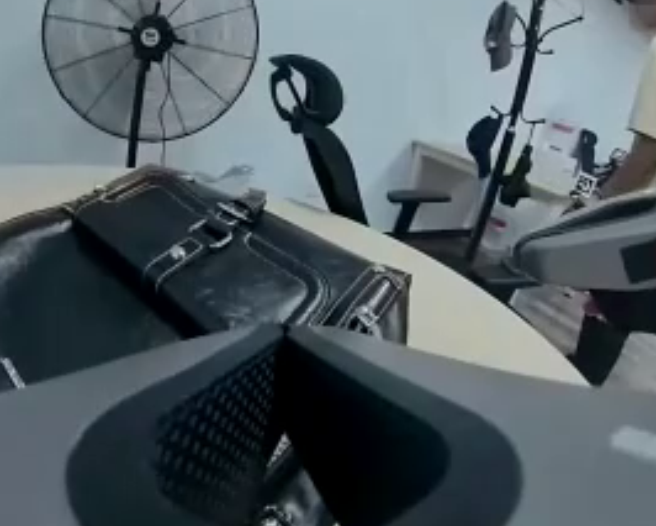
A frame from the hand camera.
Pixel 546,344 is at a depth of 0.49 meters.
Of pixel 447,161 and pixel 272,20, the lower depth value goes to pixel 272,20.
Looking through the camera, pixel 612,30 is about 2.91 meters away.
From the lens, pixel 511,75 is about 2.43 meters away.
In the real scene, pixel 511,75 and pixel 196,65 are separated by 2.37 meters, point to point.
